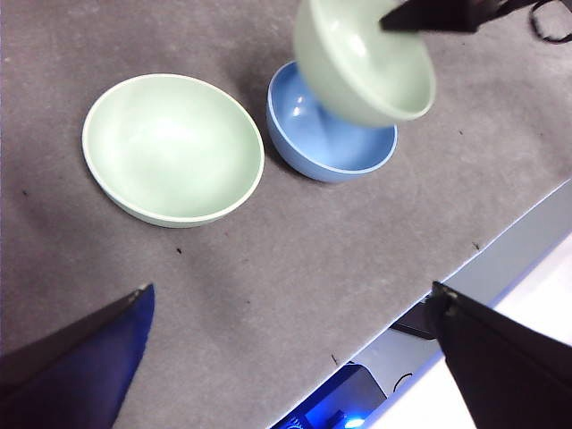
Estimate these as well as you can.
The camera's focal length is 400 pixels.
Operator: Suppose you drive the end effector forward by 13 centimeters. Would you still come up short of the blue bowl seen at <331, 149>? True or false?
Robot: True.
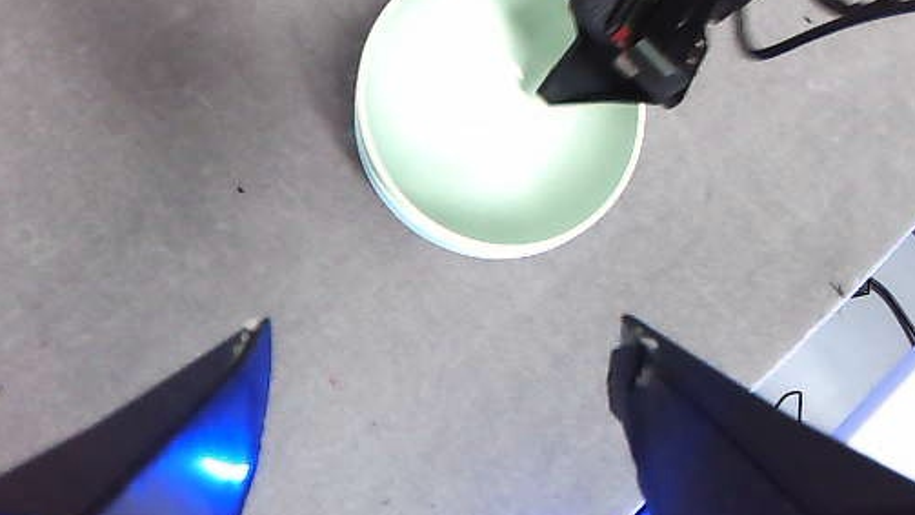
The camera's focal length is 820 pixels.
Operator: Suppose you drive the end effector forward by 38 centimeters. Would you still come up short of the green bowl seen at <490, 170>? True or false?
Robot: False.
